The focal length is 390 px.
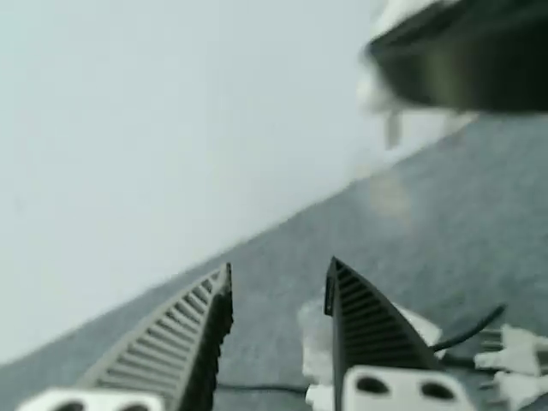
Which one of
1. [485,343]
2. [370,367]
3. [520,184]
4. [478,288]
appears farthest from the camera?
[520,184]

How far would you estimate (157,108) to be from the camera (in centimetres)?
38.8

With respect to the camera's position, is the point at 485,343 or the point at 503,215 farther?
the point at 503,215

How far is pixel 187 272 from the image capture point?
0.461 meters

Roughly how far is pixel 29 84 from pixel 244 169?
22.5cm

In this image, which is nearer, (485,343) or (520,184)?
(485,343)

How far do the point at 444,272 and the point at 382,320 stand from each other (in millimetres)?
308

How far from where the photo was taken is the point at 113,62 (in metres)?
0.356

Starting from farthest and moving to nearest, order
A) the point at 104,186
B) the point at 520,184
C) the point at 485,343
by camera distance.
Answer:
1. the point at 520,184
2. the point at 104,186
3. the point at 485,343

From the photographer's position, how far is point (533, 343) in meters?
0.274

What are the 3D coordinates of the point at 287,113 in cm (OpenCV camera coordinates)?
(1.8, -11.1, 46.2)

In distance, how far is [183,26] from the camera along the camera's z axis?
375mm

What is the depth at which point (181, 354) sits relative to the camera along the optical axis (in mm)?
84

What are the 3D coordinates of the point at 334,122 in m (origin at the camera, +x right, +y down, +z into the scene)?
(0.080, -0.108, 0.500)

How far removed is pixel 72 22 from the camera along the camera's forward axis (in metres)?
0.331

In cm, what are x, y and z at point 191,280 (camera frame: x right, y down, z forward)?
(-9.4, 8.6, 44.6)

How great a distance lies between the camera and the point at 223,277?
4.53 inches

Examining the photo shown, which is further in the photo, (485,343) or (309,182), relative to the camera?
(309,182)

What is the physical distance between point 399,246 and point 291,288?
0.126 meters

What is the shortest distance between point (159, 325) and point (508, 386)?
0.854 feet

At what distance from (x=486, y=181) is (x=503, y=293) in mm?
195

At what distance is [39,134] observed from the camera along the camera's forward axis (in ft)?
1.140

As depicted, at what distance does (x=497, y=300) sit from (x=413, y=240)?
4.23 inches
